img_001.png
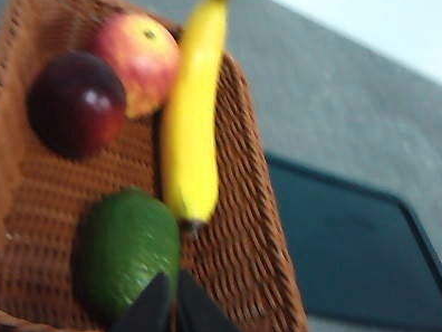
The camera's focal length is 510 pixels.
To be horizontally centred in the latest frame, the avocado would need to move right.
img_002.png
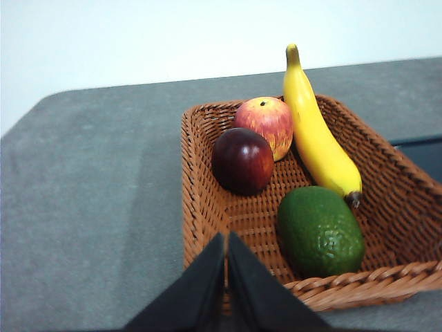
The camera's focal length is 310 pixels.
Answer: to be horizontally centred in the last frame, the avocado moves left.
